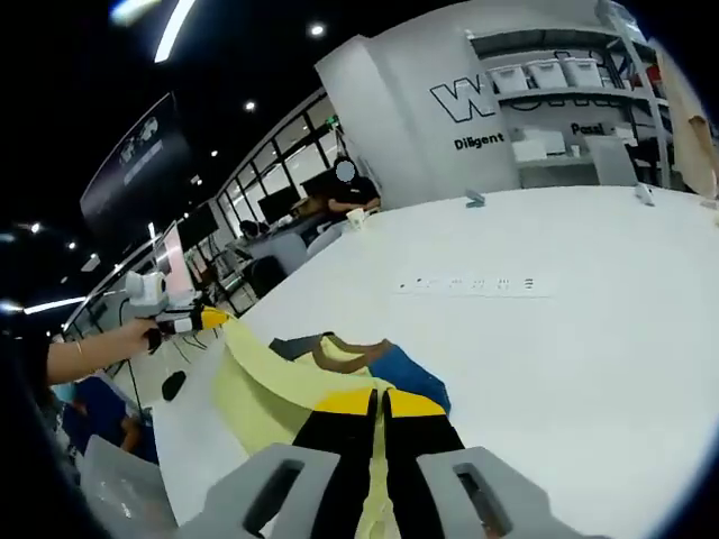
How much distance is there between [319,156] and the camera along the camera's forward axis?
3424mm

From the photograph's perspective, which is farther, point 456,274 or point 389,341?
point 456,274

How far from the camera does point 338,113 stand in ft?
7.22

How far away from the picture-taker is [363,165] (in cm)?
236.3

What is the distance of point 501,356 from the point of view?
235 mm

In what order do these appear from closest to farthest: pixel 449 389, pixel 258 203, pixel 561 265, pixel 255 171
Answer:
pixel 449 389 → pixel 561 265 → pixel 258 203 → pixel 255 171

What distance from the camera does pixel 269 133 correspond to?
11.787ft

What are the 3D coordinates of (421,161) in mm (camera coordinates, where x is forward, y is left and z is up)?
(2251, -521, 1271)

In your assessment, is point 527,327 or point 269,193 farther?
point 269,193

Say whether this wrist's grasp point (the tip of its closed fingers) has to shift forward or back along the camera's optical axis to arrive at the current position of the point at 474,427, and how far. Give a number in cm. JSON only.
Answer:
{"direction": "forward", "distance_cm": 5.2}

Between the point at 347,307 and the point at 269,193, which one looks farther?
the point at 269,193

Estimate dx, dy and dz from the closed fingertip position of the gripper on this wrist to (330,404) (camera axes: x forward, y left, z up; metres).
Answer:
(-0.041, 0.028, 0.005)

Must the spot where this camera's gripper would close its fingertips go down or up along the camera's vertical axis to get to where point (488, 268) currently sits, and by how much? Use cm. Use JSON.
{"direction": "up", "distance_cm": 7.8}

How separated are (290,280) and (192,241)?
7.100 feet

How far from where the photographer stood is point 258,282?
2459mm

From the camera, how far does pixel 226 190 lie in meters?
5.14

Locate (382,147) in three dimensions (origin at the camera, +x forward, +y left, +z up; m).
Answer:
(2.249, -0.107, 1.424)

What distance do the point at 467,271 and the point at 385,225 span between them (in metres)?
0.52

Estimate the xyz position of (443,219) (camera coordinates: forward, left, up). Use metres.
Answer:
(0.701, -0.220, 0.192)

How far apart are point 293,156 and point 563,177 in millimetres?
4035

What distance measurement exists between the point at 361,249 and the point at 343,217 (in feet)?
4.89

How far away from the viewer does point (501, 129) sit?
172.2cm

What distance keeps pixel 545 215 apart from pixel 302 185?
3.95 m

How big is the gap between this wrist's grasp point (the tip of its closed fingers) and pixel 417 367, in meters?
0.15

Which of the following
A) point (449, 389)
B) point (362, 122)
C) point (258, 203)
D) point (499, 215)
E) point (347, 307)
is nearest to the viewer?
point (449, 389)

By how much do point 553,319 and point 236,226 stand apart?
6.66 m

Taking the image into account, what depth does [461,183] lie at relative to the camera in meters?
2.28
